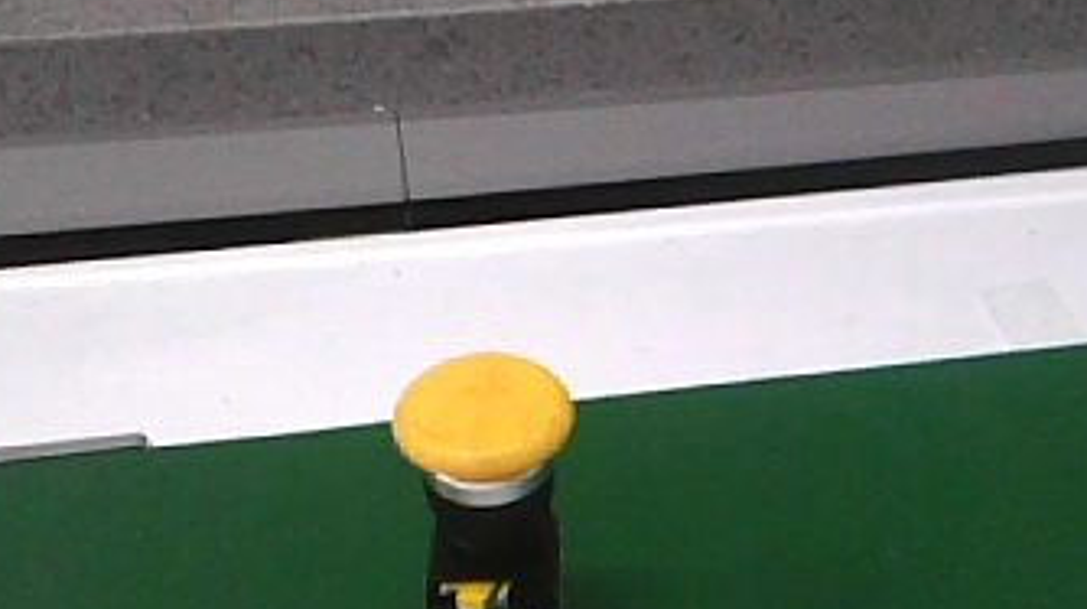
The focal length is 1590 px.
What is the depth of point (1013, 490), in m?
0.422
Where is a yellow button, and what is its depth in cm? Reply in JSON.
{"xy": [483, 418], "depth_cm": 34.3}
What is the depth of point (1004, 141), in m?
0.663
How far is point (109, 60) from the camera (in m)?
0.571
